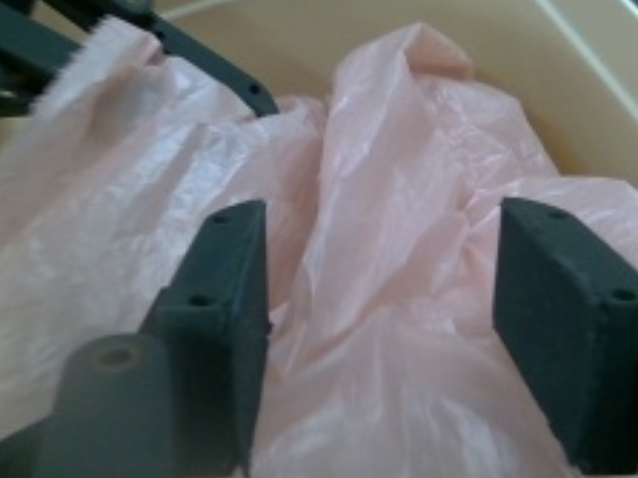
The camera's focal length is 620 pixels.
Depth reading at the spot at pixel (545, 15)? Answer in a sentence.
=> The spot at pixel (545, 15) has a depth from the camera of 7.5 inches.
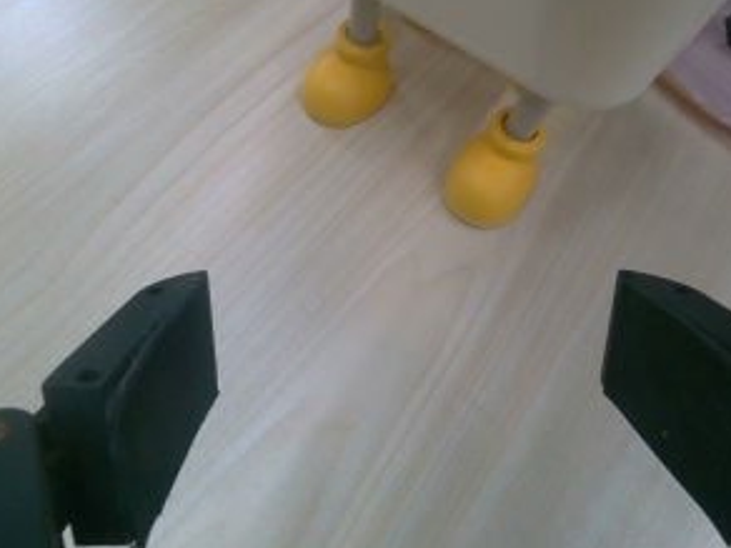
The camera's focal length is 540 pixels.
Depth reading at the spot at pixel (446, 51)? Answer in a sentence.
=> The spot at pixel (446, 51) has a depth from the camera of 10.7 inches.
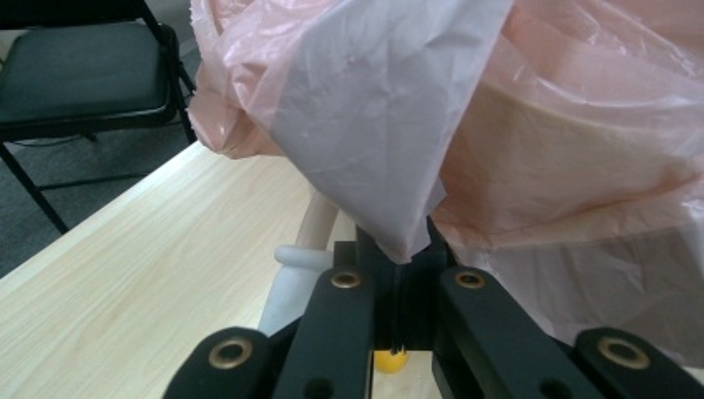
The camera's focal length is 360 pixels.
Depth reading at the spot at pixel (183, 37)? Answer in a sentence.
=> The spot at pixel (183, 37) has a depth from the camera of 65.5 inches.
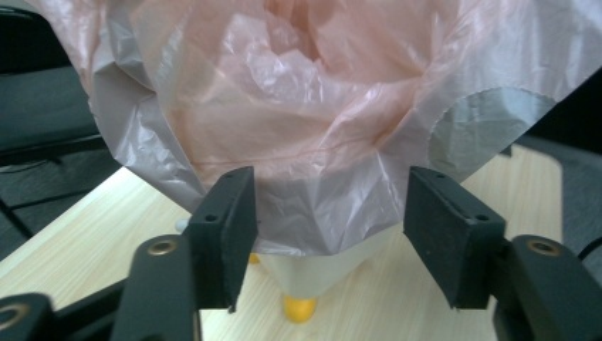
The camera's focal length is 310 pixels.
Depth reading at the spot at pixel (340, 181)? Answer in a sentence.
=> The spot at pixel (340, 181) has a depth from the camera of 5.5 inches.
